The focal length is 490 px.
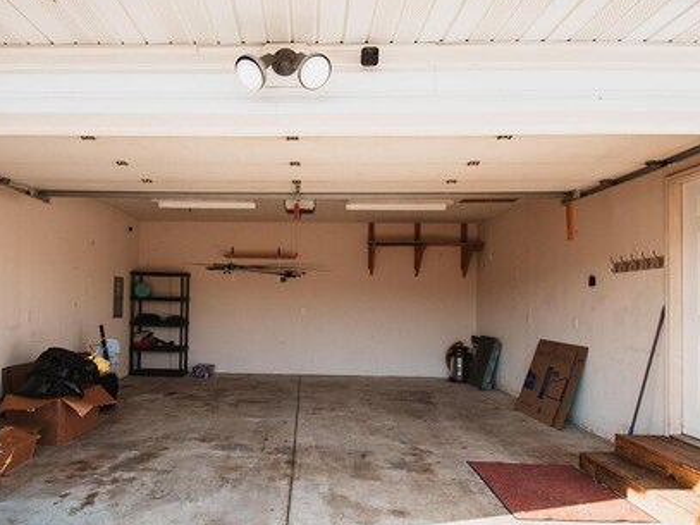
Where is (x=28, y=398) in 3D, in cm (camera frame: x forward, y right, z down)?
(417, -298, 126)

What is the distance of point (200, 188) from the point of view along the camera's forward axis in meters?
5.61

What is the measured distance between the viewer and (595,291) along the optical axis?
551cm

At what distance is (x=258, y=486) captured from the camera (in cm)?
344

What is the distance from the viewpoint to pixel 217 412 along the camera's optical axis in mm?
5764

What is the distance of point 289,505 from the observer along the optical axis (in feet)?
10.3

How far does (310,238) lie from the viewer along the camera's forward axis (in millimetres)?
9117

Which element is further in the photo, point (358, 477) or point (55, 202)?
point (55, 202)

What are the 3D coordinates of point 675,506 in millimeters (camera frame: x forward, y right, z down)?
(3126, 1910, 1465)

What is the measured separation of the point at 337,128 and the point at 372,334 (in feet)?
23.0

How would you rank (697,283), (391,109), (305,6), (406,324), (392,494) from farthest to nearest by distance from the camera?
(406,324) > (697,283) > (392,494) > (391,109) > (305,6)

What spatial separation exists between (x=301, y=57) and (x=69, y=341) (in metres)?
5.64

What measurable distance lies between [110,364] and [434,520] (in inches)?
197

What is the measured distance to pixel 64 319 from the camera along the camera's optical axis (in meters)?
6.00

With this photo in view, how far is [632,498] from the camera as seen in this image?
3.50m

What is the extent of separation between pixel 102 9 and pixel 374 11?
106 cm

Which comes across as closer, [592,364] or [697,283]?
[697,283]

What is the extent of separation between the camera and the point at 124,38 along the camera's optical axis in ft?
6.94

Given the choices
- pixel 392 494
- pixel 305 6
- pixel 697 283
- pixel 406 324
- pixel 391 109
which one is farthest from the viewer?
pixel 406 324

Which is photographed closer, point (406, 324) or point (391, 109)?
point (391, 109)

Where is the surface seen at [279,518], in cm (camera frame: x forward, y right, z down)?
(292, -44, 158)

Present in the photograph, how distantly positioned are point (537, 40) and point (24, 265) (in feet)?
17.6

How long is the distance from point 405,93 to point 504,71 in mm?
452
